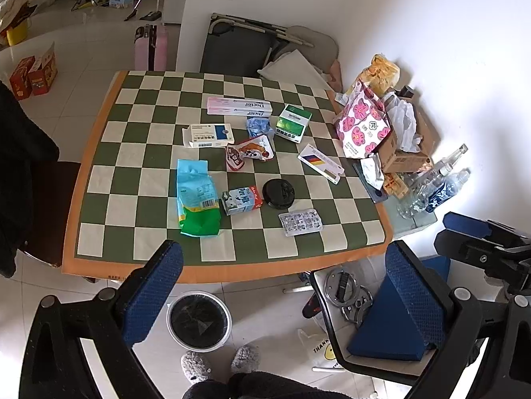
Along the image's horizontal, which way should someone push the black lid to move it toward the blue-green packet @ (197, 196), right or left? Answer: Left
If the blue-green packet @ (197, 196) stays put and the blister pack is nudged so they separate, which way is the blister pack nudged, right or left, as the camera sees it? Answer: Right
